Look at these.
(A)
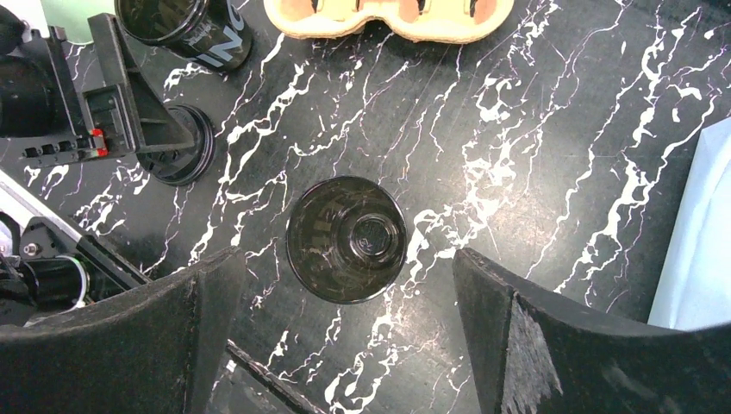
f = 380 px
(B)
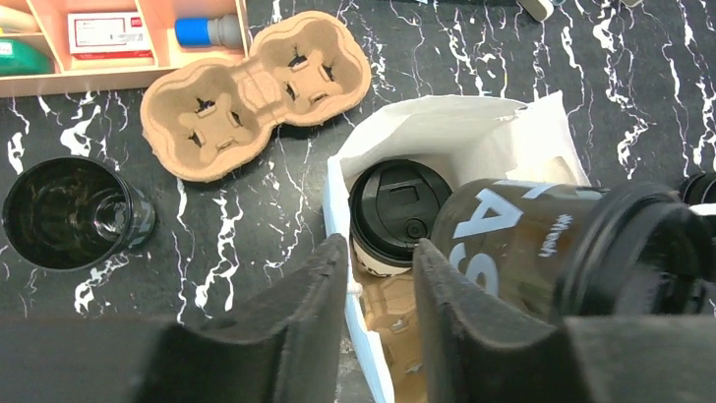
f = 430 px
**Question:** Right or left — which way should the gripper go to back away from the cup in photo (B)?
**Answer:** right

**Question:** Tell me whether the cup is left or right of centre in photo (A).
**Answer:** left

